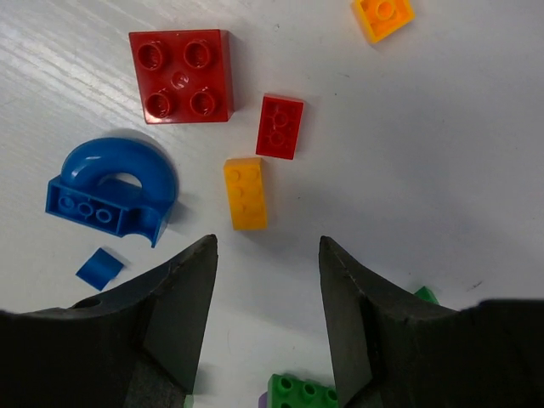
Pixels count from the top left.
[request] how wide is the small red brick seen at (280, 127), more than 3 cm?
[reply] no
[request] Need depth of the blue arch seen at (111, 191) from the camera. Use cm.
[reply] 15
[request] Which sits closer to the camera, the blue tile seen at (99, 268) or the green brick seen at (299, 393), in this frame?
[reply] blue tile
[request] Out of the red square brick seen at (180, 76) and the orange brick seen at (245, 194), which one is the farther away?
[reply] orange brick
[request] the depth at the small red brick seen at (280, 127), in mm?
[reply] 133
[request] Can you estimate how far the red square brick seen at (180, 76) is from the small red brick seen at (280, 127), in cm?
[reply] 4
